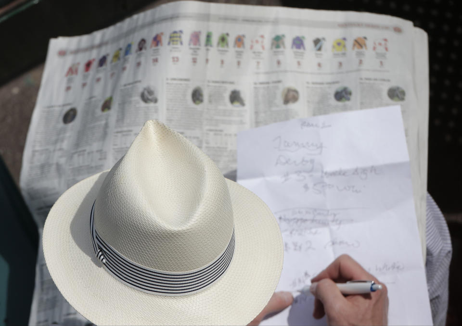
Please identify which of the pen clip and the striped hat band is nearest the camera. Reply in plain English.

Should be the striped hat band.

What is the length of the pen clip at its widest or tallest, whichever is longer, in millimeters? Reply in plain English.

I make the pen clip about 39 mm.

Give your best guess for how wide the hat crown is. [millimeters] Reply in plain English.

My estimate is 160 mm.

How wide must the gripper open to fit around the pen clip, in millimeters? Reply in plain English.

My estimate is 5 mm.

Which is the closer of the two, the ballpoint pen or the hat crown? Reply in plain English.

It's the hat crown.

